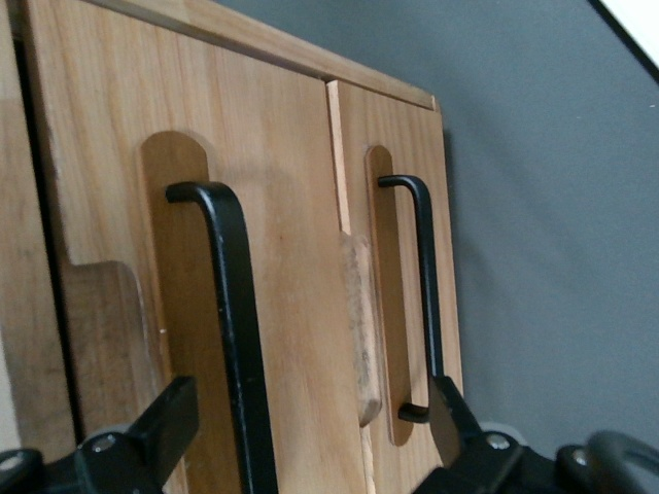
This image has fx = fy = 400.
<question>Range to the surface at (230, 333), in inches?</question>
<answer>Around 5.2 in</answer>
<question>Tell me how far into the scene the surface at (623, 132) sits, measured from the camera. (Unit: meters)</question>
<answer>Around 0.286 m</answer>
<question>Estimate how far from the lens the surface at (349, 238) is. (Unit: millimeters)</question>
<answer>Around 243 mm</answer>
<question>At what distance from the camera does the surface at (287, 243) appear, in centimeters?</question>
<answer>Around 20.5 cm</answer>
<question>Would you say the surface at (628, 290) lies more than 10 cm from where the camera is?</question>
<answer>Yes</answer>
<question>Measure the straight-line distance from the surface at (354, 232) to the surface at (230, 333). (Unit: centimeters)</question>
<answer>Around 12.9 cm</answer>
